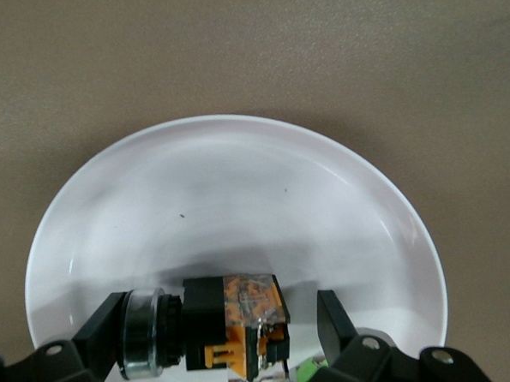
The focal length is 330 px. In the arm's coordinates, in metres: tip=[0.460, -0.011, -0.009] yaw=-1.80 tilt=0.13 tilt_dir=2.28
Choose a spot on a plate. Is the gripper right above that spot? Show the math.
Plate: pixel (207, 195)
Spot straight below the gripper: (222, 298)
Offset right in the picture ≈ -0.005 m
Offset up in the picture ≈ 0.054 m
Picture right, in the arm's axes = (cos(yaw), sin(yaw)) = (cos(-1.80), sin(-1.80)) = (-0.227, -0.974)
Picture up, in the arm's axes = (-sin(yaw), cos(yaw)) = (0.974, -0.227)
Move = offset right · picture right + offset up · picture up = -0.005 · (-0.227, -0.974) + 0.054 · (0.974, -0.227) = (0.054, -0.007) m
Target = tip + move = (0.460, -0.011) + (0.054, -0.007) = (0.514, -0.018) m
Distance to move = √(0.054² + (-0.007)²) = 0.054 m
Lined up (within 0.02 m)? 0.054 ≥ 0.02, so no
